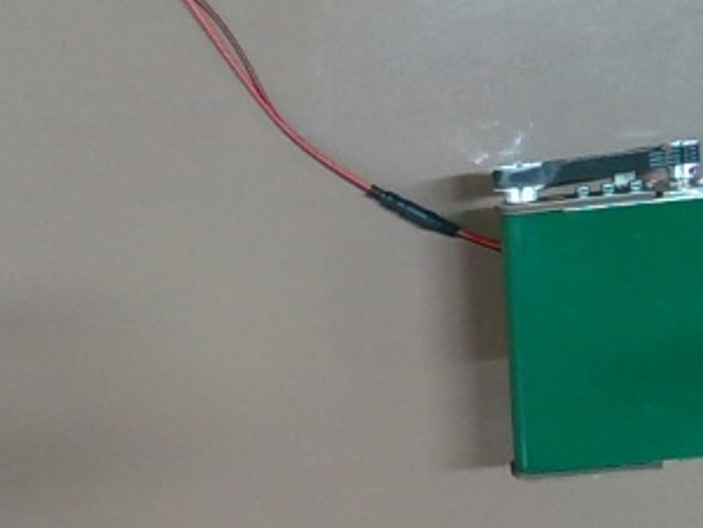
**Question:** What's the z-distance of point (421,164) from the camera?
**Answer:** 570 millimeters

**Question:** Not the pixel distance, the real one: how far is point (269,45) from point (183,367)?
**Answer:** 208 millimeters

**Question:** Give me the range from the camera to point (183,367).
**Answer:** 572 millimeters

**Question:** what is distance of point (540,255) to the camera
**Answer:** 516 millimeters

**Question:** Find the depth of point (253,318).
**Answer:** 572 millimeters

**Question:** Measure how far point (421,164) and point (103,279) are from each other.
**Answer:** 210 millimeters

